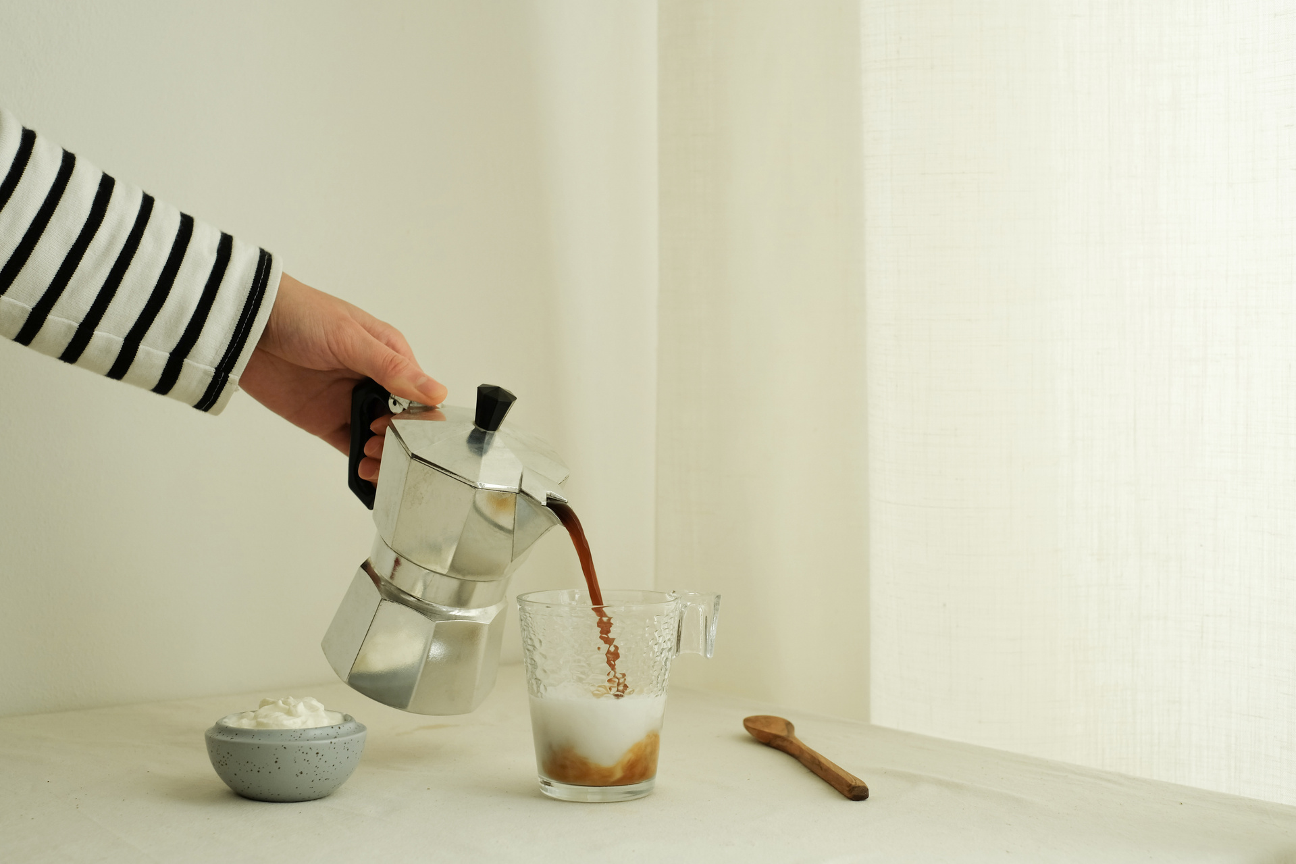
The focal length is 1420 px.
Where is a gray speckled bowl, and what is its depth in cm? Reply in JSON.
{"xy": [286, 759], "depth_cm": 73.3}
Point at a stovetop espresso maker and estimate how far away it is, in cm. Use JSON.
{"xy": [438, 549], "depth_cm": 77.0}
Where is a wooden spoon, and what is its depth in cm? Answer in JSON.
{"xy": [804, 754], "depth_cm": 83.1}
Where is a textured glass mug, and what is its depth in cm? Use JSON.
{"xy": [598, 700], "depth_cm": 76.1}
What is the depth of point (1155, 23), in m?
0.875
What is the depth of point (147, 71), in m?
0.991
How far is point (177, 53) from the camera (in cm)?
100.4
